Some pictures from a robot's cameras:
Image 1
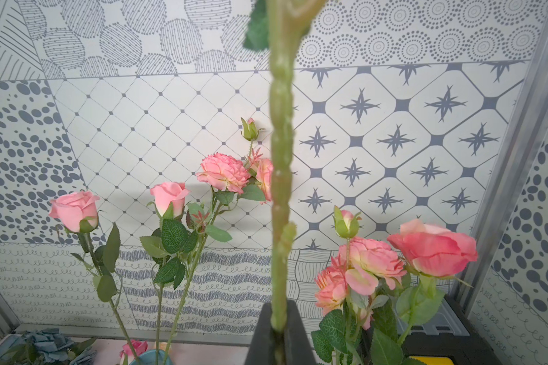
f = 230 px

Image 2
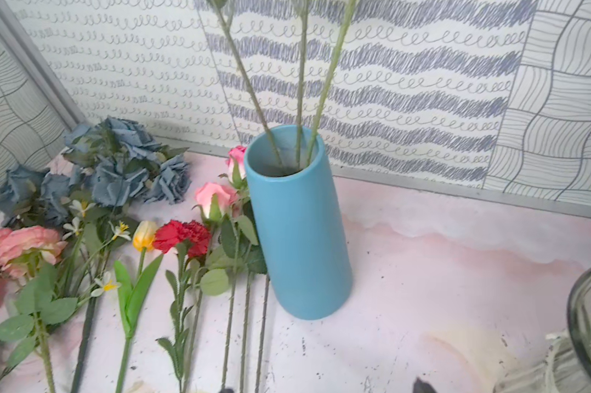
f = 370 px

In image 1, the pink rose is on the left.
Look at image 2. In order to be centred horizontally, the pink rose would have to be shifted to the right.
